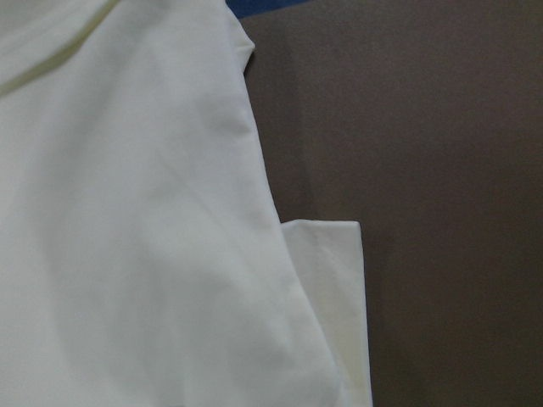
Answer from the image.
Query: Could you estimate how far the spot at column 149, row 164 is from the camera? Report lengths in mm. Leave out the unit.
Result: 179
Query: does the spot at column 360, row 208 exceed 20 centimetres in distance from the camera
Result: nope
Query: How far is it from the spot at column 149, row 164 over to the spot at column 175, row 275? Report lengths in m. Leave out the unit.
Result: 0.051
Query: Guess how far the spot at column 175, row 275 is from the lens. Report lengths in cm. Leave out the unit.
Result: 17.4
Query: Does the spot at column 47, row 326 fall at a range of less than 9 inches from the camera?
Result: yep
